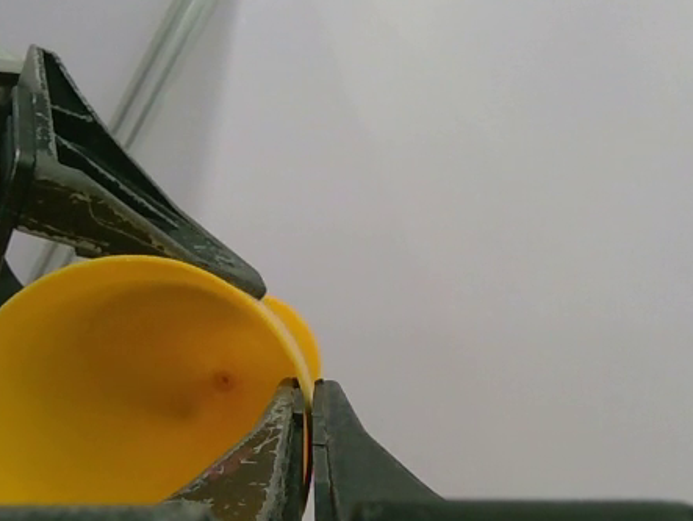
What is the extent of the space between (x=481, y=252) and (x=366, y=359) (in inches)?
5.87

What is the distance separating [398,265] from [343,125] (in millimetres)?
166

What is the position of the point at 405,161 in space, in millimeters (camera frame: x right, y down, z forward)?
(59, -98, 627)

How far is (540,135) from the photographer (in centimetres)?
58.0

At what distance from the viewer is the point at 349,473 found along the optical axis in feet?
0.288

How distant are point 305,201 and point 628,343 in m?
0.342

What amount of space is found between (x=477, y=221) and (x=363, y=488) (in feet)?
1.715

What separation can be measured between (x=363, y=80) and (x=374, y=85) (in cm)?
1.5

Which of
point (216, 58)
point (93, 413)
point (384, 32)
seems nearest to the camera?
point (93, 413)

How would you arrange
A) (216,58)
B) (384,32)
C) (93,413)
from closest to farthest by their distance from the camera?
(93,413) → (384,32) → (216,58)

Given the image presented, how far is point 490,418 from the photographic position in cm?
54.6

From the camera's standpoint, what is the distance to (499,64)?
60.9 centimetres

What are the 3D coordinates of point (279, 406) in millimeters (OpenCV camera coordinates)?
(-14, 30, 123)

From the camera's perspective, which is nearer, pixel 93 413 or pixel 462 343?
pixel 93 413

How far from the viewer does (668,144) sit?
0.535m

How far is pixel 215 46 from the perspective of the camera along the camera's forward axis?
0.753m

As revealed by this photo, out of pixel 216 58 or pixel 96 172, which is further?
pixel 216 58

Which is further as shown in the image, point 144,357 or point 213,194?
point 213,194

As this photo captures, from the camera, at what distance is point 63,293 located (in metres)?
0.141

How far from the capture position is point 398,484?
84mm

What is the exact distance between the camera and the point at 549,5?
1.974ft

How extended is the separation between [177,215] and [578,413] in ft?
1.405

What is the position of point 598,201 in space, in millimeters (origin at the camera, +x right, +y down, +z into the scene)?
(221, -51, 548)
